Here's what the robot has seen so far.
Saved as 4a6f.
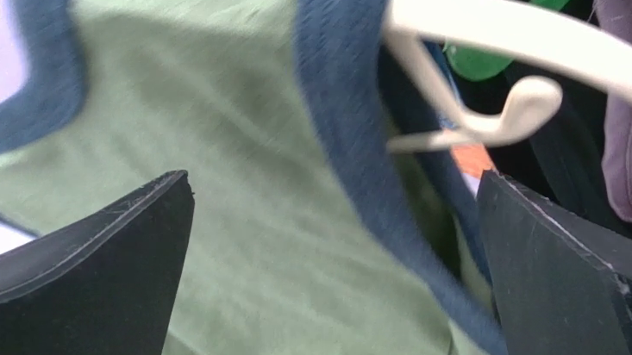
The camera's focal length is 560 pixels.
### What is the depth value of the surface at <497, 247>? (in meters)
About 0.132 meters.

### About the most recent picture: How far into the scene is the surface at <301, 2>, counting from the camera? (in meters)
Estimated at 0.123 meters.

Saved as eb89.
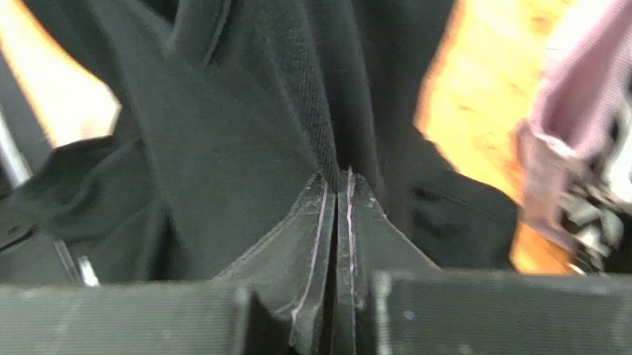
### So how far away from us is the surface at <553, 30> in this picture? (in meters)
Somewhere near 0.656 meters.

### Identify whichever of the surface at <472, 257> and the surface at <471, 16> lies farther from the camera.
The surface at <471, 16> is the more distant one.

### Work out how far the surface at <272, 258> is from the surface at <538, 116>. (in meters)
Best guess: 0.263 meters.

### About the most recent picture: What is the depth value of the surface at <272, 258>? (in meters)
Roughly 0.090 meters from the viewpoint.

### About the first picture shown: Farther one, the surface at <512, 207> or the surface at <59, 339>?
Looks like the surface at <512, 207>.

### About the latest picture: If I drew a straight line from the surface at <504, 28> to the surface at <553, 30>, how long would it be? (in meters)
Looks like 0.060 meters.

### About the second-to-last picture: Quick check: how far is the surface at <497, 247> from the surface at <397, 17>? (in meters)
I'd say 0.059 meters.

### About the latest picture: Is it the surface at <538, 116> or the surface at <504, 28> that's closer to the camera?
The surface at <538, 116>, it seems.

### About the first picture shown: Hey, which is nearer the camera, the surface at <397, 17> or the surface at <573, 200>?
The surface at <397, 17> is closer to the camera.

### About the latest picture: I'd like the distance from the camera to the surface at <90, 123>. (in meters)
Close to 0.593 meters.

